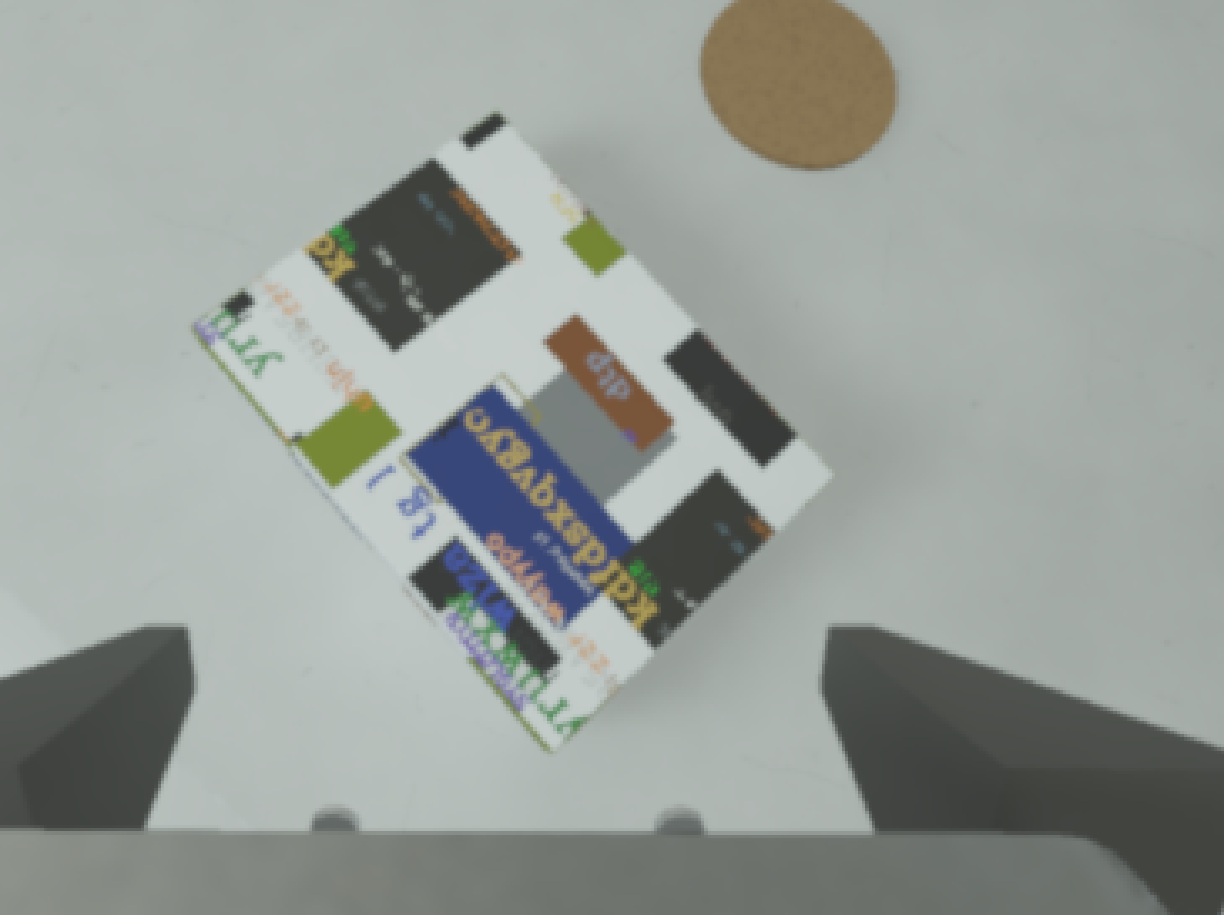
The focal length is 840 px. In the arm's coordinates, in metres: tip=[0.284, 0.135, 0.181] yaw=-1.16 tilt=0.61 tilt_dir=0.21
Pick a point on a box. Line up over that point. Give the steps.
Box: at (514, 423)
Spot straight below the gripper: (442, 650)
Gap right in the image ≈ 0.020 m
Gap up in the image ≈ 0.070 m
Image right, in the arm's axes = (cos(yaw), sin(yaw)) = (cos(-1.16), sin(-1.16)) = (0.399, -0.917)
Image up, in the arm's axes = (-sin(yaw), cos(yaw)) = (0.917, 0.399)
Move = gap right * image right + gap up * image up = 0.020 * (0.399, -0.917) + 0.070 * (0.917, 0.399) = (0.072, 0.010) m
New position = tip + move = (0.284, 0.135) + (0.072, 0.010) = (0.356, 0.145) m
Distance to move = sqrt(0.072^2 + 0.010^2) = 0.073 m
Lined up already (within 0.02 m)? 0.073 >= 0.02, so no
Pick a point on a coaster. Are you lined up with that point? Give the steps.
Coaster: at (799, 78)
Spot straight below the gripper: (442, 650)
Gap right in the image ≈ 0.146 m
Gap up in the image ≈ 0.233 m
Image right, in the arm's axes = (cos(yaw), sin(yaw)) = (cos(-1.16), sin(-1.16)) = (0.399, -0.917)
Image up, in the arm's axes = (-sin(yaw), cos(yaw)) = (0.917, 0.399)
Move = gap right * image right + gap up * image up = 0.146 * (0.399, -0.917) + 0.233 * (0.917, 0.399) = (0.272, -0.041) m
New position = tip + move = (0.284, 0.135) + (0.272, -0.041) = (0.556, 0.094) m
Distance to move = sqrt(0.272^2 + (-0.041)^2) = 0.275 m
Lined up (within 0.02 m)? 0.275 >= 0.02, so no
